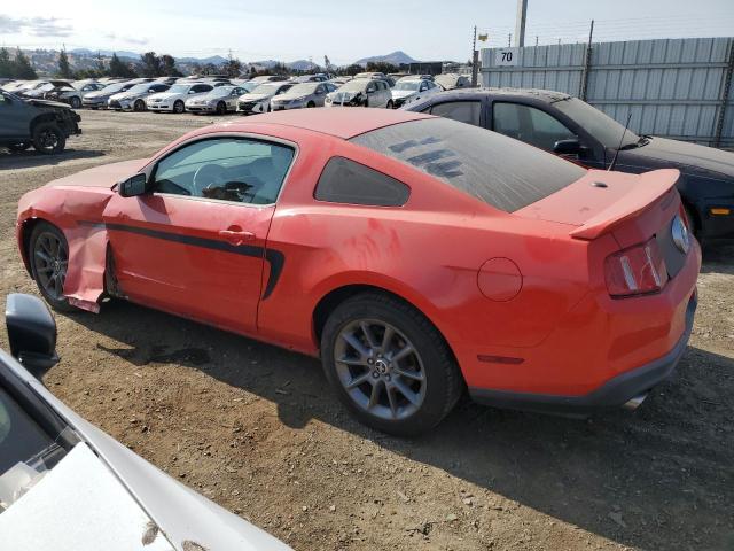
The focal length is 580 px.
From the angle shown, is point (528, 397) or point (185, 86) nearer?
point (528, 397)

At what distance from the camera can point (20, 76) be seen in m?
61.7

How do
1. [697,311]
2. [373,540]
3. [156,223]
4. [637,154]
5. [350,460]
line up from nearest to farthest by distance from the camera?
[373,540], [350,460], [156,223], [697,311], [637,154]

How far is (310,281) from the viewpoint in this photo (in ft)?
9.84

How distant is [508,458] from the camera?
2838 mm

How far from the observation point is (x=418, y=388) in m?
2.90

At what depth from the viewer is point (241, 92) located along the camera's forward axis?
2583cm

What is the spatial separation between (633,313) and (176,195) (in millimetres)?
2701

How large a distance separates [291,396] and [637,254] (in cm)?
202

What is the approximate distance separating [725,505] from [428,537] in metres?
1.27

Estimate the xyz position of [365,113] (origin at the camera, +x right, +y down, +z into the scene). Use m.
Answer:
(-0.01, -1.03, 3.69)

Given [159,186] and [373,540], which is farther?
[159,186]

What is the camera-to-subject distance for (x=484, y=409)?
3.24 meters

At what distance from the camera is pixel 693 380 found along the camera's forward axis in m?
3.41

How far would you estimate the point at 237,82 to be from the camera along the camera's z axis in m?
31.5

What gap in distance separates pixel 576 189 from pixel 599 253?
0.84 meters

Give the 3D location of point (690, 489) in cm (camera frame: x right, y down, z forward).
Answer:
(143, 94, 257)

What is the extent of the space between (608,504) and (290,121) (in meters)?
2.59

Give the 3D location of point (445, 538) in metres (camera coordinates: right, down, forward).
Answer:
(0.32, 1.07, 2.38)

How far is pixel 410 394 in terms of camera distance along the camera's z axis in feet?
9.43

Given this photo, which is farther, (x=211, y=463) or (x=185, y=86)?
(x=185, y=86)

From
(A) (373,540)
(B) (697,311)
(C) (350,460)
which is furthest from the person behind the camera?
(B) (697,311)

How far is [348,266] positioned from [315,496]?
3.49 feet
